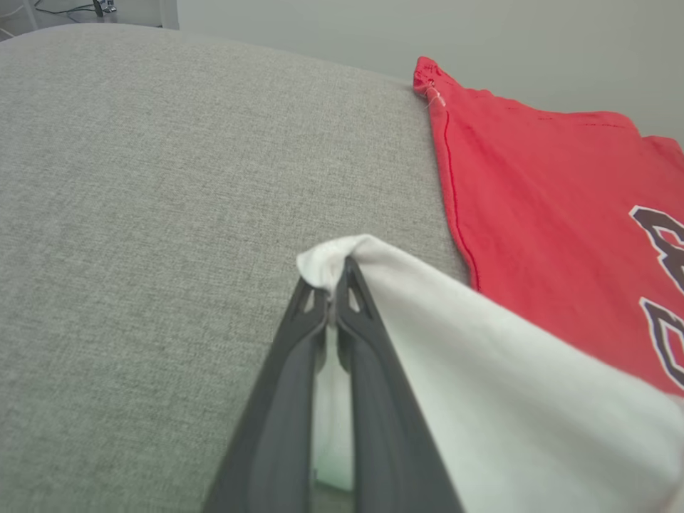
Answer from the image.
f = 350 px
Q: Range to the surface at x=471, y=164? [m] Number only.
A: 0.220
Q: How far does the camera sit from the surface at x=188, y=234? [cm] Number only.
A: 14.7
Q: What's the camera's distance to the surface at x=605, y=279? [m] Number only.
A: 0.179
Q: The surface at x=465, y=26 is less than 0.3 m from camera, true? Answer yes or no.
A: no
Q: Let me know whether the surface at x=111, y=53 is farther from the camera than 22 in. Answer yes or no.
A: no
